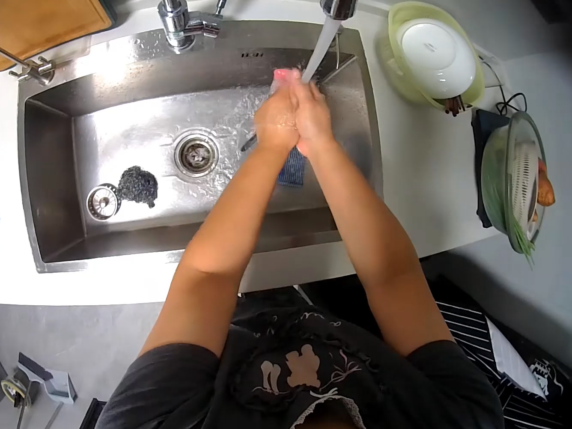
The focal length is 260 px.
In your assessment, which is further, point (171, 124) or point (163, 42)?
point (171, 124)

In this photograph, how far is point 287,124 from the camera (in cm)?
34.7

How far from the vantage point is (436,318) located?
250 mm

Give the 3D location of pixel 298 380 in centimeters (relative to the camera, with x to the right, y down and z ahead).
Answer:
(2.1, 18.2, 25.0)

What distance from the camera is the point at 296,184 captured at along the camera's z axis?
69.5 centimetres

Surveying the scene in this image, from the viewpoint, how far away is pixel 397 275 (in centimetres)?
28.6

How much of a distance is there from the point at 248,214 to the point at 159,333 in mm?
164

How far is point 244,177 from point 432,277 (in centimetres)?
90.3

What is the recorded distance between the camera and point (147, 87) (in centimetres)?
49.8

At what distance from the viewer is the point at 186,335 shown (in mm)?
209

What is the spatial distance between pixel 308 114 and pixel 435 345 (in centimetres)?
31.2

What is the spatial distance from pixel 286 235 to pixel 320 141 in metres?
0.329

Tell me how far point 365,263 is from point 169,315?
0.776ft

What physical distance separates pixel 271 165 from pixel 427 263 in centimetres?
86.5

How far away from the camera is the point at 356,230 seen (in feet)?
1.089

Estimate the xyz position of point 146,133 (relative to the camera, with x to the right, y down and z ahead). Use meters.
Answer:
(-0.340, -0.208, 0.569)

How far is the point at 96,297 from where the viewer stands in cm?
42.9

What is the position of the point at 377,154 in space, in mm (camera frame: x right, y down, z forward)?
(192, -122, 512)

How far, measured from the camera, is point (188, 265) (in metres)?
0.262
